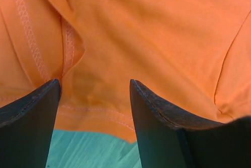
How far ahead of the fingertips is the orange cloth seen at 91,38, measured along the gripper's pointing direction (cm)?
About 4.6 cm
